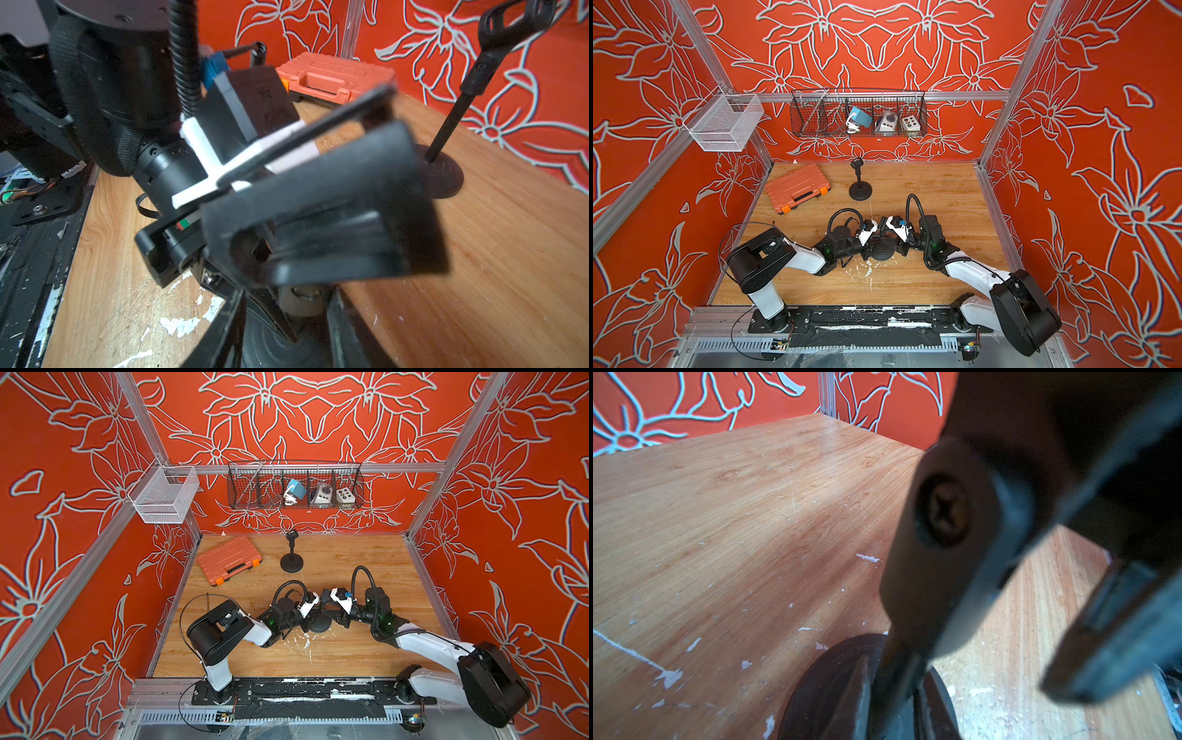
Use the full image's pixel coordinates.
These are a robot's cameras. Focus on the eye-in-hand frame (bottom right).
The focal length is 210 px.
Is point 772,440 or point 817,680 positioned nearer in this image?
point 817,680

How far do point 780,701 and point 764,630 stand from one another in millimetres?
54

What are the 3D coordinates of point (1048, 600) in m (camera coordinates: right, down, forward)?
(0.182, 0.055, 0.240)

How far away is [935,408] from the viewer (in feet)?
1.762

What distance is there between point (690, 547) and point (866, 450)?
0.361 m

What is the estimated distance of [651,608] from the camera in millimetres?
167

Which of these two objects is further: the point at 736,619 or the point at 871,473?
the point at 871,473

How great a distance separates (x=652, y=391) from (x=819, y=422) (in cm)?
29.9

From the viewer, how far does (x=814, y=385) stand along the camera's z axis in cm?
60.7

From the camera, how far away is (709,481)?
294 mm

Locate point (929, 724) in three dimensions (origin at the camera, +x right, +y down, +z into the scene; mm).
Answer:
(10, 44, 56)

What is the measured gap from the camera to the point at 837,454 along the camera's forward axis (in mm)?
429

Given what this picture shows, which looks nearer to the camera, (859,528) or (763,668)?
(763,668)

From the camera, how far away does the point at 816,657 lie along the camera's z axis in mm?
160

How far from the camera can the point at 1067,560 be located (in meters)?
0.299

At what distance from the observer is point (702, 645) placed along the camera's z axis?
15.5 cm

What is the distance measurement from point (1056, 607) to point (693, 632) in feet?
1.146
